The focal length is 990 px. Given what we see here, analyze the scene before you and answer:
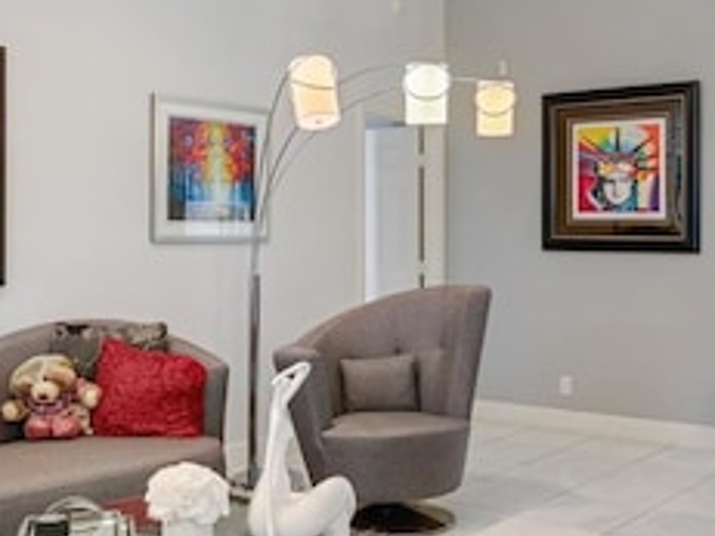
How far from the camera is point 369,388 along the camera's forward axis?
4.55 meters

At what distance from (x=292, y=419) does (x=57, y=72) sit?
1.91 meters

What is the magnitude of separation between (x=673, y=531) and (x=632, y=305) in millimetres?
2077

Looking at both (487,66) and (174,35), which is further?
(487,66)

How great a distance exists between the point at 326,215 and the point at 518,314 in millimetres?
1529

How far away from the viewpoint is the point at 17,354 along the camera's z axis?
4.11m

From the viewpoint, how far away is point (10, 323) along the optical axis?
431 cm

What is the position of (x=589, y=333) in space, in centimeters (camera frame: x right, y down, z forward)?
(145, 41, 626)

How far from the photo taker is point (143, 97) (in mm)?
4855

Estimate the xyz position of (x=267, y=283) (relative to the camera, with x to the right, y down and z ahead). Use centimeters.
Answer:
(-50, 9, 551)

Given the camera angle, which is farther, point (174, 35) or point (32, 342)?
point (174, 35)

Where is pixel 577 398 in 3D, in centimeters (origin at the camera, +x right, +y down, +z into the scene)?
(139, 82, 631)

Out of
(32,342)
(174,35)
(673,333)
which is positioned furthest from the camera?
(673,333)

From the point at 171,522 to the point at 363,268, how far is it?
3804 millimetres

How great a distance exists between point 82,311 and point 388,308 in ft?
4.71

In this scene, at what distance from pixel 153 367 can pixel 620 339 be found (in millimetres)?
3192

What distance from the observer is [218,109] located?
17.1 feet

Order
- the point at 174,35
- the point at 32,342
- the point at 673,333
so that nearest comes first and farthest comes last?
1. the point at 32,342
2. the point at 174,35
3. the point at 673,333

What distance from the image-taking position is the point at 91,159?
4.64 metres

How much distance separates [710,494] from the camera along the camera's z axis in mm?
4851

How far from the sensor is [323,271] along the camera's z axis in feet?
19.3

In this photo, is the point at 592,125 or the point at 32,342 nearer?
the point at 32,342

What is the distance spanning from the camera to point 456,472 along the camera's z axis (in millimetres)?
4276
